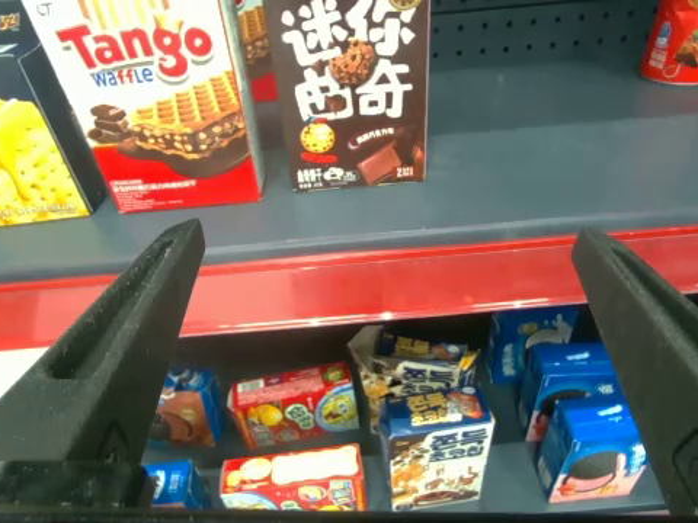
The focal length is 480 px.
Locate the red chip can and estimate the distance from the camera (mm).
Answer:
(694, 39), 395 mm

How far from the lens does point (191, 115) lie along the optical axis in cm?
28.6

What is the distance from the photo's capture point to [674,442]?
87 mm

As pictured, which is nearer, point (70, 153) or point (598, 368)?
point (70, 153)

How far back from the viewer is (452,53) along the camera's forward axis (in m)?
0.474

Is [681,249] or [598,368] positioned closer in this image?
[681,249]

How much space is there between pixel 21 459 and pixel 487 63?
0.507 m

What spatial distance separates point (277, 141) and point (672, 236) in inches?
10.64

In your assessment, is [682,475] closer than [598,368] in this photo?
Yes

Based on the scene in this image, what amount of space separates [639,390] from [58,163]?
1.080 feet

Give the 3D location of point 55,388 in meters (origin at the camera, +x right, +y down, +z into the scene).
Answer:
(-0.048, 0.021, 0.077)

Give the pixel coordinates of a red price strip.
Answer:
(467,284)

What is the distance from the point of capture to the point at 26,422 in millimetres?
71

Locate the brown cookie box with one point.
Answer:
(348, 92)

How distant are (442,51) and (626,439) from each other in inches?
17.25

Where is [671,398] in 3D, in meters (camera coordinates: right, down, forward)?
(0.061, 0.026, 0.089)

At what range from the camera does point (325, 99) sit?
29.3 centimetres

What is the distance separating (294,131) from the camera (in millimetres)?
303

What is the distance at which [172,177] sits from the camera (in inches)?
12.14

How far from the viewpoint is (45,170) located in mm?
301
